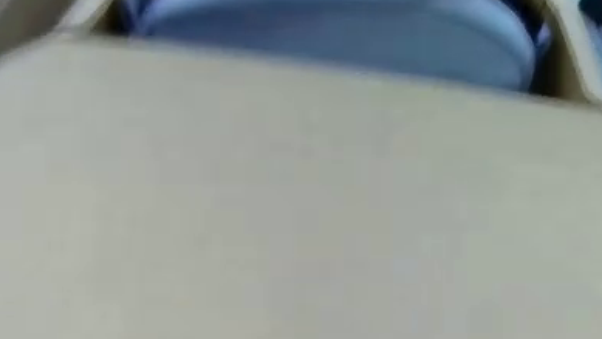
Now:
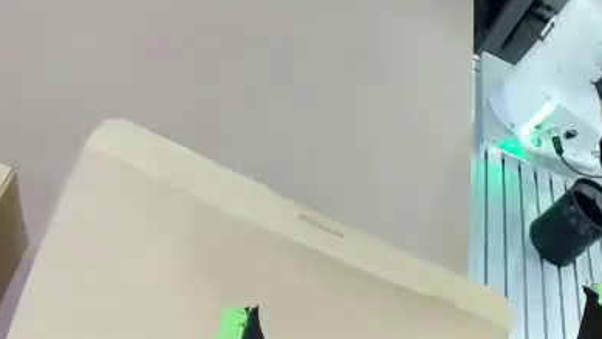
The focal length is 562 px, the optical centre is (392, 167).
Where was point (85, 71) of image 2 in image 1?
out of view
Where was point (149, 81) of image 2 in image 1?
out of view
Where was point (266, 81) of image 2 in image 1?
out of view
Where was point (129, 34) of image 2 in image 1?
out of view
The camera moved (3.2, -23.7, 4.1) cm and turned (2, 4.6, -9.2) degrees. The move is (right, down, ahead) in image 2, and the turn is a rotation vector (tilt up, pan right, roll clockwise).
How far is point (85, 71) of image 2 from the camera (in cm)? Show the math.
Match in image 1: out of view, so can't triangulate
Depth by eye ≈ 45.5 cm
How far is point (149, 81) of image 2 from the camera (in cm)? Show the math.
Match in image 1: out of view, so can't triangulate
Depth by eye ≈ 47.5 cm
